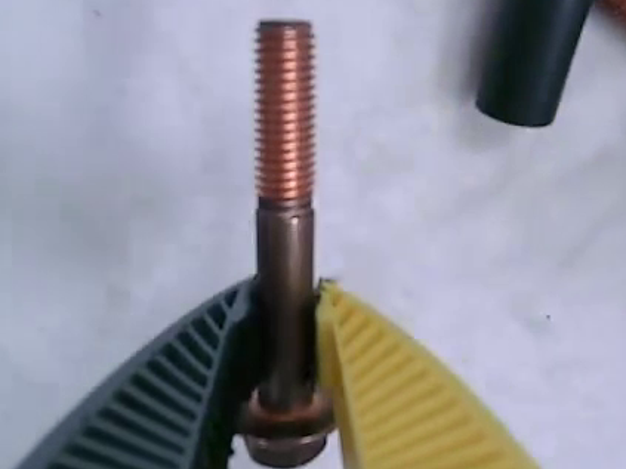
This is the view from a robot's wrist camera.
[INFO] the surface at column 601, row 49 depth (millimetres): 142
[INFO] camera distance the surface at column 512, row 370 minus the copper bolt @ column 286, row 213 (millimetres): 83
[INFO] lens-to-surface at column 173, row 181 distance (millimetres): 157
[INFO] depth at the surface at column 71, row 355 (millimetres): 187
[INFO] Distance (the surface at column 392, row 447, the copper bolt @ column 286, row 213) (millimetres): 41
